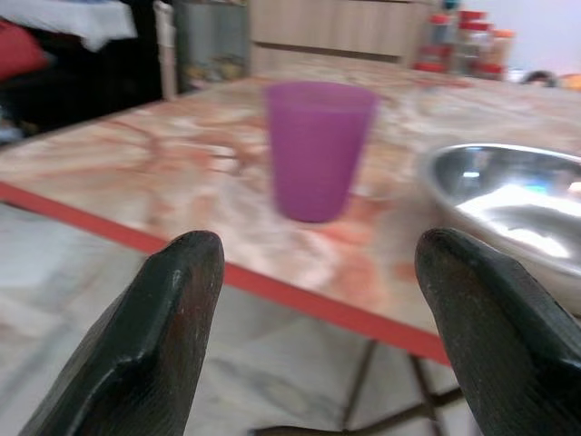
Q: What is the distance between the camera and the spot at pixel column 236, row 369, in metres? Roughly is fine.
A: 0.97 m
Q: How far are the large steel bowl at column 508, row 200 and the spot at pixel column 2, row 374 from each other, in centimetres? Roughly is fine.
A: 115 cm
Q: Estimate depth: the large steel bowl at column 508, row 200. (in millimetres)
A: 263 mm
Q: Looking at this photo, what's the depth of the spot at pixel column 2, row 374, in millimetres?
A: 906 mm
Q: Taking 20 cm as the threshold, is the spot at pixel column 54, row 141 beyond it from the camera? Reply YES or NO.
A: YES
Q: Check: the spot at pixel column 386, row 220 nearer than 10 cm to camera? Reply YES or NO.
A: NO
